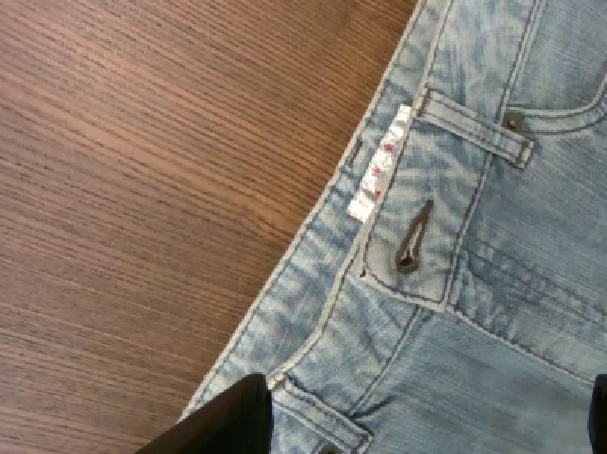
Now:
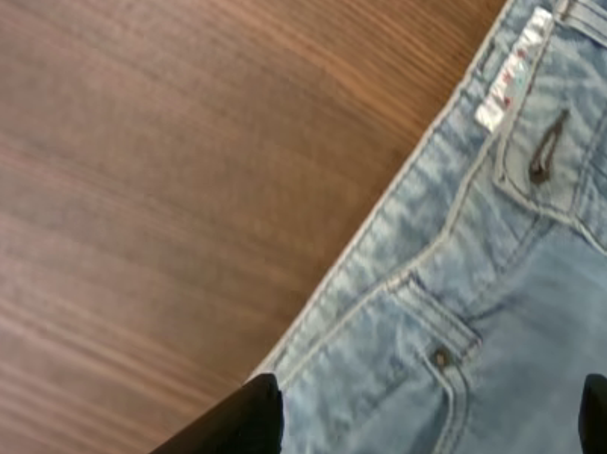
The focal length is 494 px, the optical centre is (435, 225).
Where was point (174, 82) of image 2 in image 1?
[95, 234]
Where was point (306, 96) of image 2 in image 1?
[229, 232]
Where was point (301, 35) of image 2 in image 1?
[220, 177]
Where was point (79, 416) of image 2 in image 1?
out of view
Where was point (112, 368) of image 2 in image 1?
out of view
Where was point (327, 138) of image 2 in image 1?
[253, 270]
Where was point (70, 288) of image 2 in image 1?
out of view
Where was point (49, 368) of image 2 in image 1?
out of view
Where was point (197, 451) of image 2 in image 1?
on the gripper
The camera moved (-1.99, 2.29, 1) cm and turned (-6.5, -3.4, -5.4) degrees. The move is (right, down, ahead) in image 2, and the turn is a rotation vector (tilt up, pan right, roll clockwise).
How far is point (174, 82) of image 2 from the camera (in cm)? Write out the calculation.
Match in image 1: (95, 234)
Lens distortion: small
Corrected for the turn = (95, 234) rotated by (6.5, 3.4, 5.4) degrees = (137, 149)
Shift in y = 149 - 82 = 67 px
Pixels from centre = 149 - 225 = -76 px
Depth = (focal length * move down - pixels from centre * move ahead) / shift = (494 * 2.29 - (-76) * 1) / 67 = (1131.26 - (-76)) / 67 = 1207.26 / 67 = 18.0 cm
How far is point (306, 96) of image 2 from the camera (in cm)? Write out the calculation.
Match in image 1: (229, 232)
Lens distortion: small
Corrected for the turn = (229, 232) rotated by (6.5, 3.4, 5.4) degrees = (264, 159)
Shift in y = 159 - 96 = 63 px
Pixels from centre = 159 - 225 = -66 px
Depth = (focal length * move down - pixels from centre * move ahead) / shift = (494 * 2.29 - (-66) * 1) / 63 = (1131.26 - (-66)) / 63 = 1197.26 / 63 = 19.0 cm
